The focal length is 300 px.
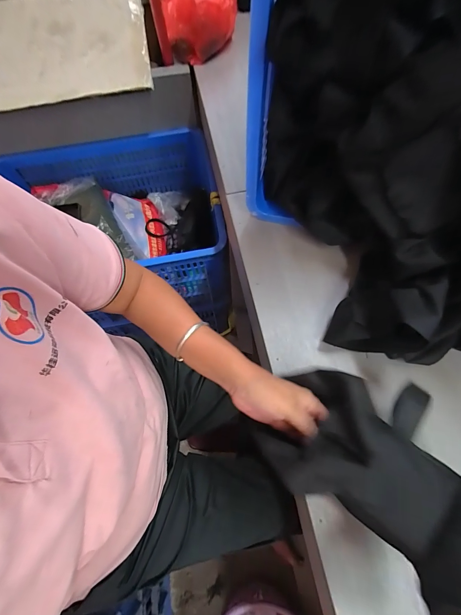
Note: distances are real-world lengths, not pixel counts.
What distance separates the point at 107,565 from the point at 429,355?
19.64 inches

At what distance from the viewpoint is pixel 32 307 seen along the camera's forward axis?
245mm

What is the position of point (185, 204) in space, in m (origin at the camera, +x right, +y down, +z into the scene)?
(-0.155, -0.350, 1.059)

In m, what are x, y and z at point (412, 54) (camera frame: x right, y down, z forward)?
(0.169, -0.235, 0.291)

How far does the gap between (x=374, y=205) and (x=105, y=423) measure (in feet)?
1.337

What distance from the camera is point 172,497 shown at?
46.4 centimetres

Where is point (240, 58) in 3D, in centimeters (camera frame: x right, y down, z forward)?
(2.3, -56.2, 70.7)

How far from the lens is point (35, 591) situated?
0.726ft

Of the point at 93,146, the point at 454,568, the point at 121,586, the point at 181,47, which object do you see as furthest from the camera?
the point at 93,146

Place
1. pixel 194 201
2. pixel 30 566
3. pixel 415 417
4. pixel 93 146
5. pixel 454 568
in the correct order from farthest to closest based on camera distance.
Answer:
pixel 194 201
pixel 93 146
pixel 415 417
pixel 454 568
pixel 30 566

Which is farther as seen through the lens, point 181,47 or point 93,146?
point 93,146

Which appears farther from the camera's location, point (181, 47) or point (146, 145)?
point (146, 145)

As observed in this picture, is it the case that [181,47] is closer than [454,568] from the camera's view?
No

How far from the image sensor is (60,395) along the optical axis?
261mm

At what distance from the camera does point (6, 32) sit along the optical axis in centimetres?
76.2

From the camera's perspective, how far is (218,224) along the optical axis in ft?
2.350

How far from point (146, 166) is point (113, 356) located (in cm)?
75.0

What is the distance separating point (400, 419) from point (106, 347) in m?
0.336

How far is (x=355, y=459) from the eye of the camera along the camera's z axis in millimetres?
281

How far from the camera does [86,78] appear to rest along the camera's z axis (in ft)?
2.303

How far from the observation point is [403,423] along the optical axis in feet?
1.099

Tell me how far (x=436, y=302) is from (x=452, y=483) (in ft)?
0.622

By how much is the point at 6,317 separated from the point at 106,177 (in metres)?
0.832
